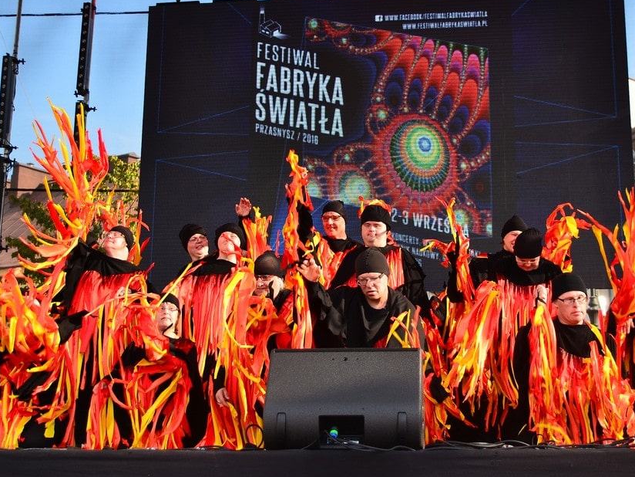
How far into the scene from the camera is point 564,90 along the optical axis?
24.8 feet

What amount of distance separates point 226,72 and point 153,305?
150 inches

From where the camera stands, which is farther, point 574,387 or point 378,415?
point 574,387

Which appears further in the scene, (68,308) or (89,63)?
(89,63)

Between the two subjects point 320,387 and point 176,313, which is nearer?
point 320,387

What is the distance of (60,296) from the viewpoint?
546 cm

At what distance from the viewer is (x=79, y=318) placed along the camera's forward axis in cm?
506

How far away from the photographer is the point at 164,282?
7664 mm

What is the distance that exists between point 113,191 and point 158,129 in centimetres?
70

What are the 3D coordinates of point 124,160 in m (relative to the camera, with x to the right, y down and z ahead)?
(-3.09, -1.24, 13.98)

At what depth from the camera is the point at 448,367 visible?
4696 mm

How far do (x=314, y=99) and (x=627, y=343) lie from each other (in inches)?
157

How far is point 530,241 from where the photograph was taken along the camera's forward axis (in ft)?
15.7

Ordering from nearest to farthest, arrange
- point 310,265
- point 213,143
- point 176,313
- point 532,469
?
point 532,469, point 310,265, point 176,313, point 213,143

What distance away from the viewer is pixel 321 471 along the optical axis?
2.85 m

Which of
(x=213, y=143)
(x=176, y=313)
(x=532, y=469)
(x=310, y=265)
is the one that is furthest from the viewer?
(x=213, y=143)

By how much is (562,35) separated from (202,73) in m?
3.27

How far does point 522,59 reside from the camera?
25.1 ft

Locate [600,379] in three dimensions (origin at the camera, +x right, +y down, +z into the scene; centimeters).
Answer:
(133, 66, 403)

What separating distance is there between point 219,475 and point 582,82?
5.75 metres

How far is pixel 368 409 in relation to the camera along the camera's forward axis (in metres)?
3.03

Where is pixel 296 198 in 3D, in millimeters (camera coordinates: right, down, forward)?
(-115, -216, 4719)

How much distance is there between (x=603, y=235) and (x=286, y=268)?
3626mm
